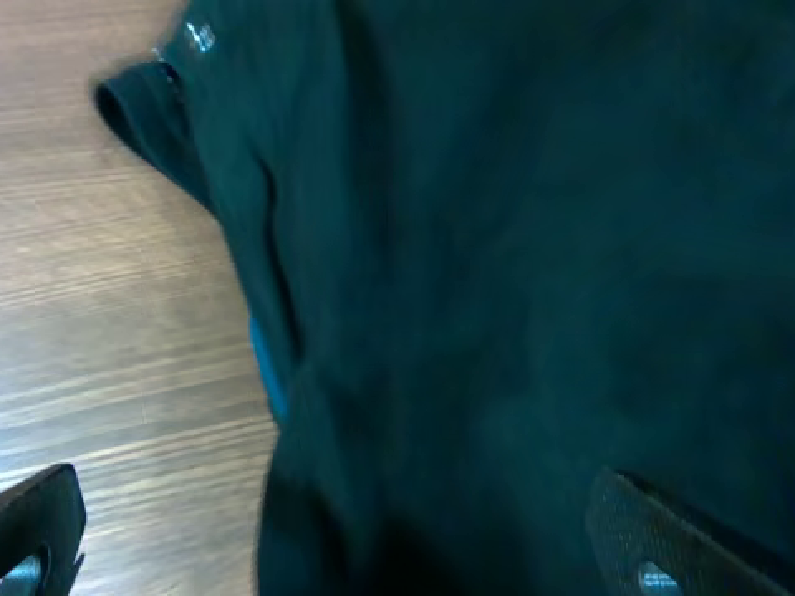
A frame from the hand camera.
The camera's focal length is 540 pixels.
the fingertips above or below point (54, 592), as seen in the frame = above
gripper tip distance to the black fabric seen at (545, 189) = 5.6 inches
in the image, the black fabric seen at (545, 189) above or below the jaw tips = above
